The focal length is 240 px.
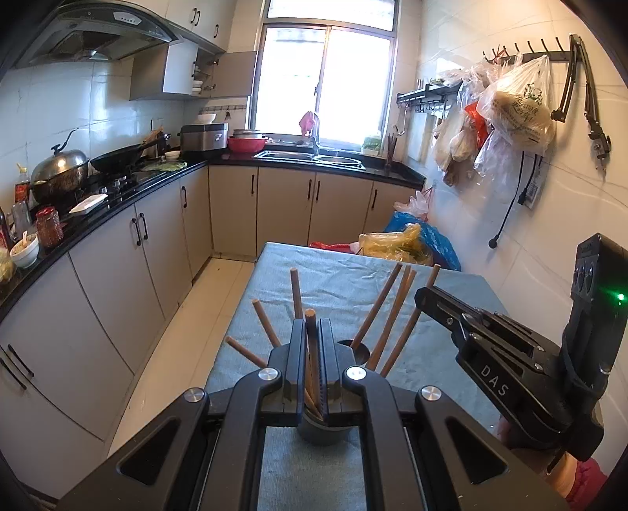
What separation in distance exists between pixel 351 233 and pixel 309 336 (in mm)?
1560

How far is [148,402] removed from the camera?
77.6 cm

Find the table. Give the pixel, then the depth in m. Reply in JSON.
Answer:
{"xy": [353, 291], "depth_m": 0.530}

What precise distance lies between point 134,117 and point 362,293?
176.2 cm

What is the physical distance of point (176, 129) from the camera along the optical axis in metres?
1.616

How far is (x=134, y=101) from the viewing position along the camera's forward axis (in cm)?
99.4

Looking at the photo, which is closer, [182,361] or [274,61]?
[182,361]

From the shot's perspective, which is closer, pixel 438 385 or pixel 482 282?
pixel 438 385

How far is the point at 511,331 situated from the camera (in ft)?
0.414

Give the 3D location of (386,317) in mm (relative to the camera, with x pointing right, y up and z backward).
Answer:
(152, -110, -468)

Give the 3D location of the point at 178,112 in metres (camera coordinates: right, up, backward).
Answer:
(-1.159, 1.307, -1.549)

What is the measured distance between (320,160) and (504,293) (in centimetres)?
135.5

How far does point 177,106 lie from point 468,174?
2.179 m

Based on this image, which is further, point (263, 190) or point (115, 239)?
point (263, 190)

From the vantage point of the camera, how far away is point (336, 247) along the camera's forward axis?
111.1cm

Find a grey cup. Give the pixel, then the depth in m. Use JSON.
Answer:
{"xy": [322, 432], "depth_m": 0.214}

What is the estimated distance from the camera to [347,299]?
1.653 ft

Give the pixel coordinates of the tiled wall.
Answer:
[569, 190]

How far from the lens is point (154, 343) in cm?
103.1

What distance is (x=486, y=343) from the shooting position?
10.1 cm
